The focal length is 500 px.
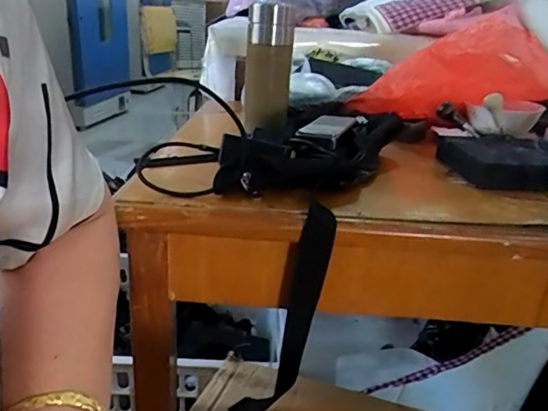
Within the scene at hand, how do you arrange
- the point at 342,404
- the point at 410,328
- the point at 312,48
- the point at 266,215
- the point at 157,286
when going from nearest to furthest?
the point at 266,215, the point at 157,286, the point at 342,404, the point at 312,48, the point at 410,328

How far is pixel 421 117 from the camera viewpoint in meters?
0.81

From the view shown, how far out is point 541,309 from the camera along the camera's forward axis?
0.52 metres

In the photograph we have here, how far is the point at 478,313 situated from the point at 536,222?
0.11 meters

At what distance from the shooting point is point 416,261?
0.50m

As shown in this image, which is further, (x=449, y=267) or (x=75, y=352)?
(x=449, y=267)

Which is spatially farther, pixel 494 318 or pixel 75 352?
pixel 494 318

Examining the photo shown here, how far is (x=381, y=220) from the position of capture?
19.10 inches

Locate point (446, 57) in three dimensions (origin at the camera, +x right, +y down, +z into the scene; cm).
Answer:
(26.7, -22.8, 78.2)

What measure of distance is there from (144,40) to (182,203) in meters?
2.17

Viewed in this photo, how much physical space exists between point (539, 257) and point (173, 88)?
2.12 m

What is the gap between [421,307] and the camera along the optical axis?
0.53m

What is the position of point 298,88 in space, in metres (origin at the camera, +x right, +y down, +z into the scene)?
(0.042, -0.206, 0.886)

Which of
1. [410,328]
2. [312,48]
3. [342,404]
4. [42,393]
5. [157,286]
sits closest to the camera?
[42,393]

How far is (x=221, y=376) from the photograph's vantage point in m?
0.69

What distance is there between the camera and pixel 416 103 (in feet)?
2.66

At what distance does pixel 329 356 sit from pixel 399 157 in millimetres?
562

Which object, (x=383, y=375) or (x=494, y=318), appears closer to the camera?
(x=494, y=318)

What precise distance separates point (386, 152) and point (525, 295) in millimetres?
276

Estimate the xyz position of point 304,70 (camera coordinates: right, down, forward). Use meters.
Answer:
(0.054, -0.239, 0.894)

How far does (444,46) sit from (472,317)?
0.44m

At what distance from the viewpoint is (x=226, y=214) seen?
1.597 feet

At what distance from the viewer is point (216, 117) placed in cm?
106.3
